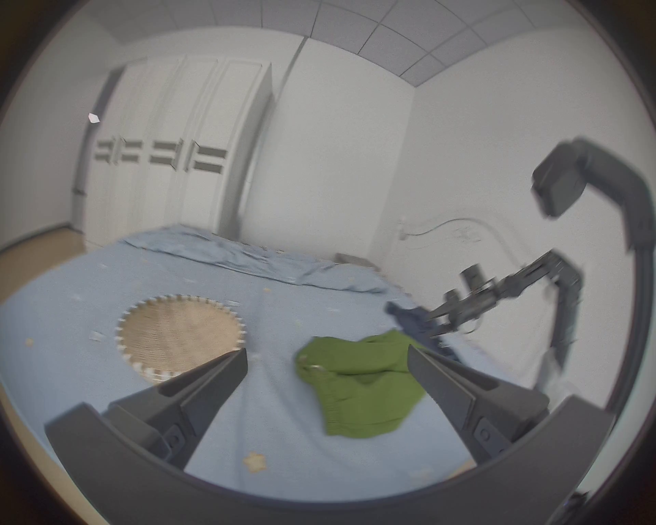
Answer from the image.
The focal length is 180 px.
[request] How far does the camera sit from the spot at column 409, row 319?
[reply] 842 millimetres
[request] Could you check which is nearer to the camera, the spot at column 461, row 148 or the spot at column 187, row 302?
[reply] the spot at column 187, row 302
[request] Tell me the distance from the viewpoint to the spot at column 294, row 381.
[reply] 360 millimetres
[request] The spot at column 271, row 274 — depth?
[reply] 875 millimetres
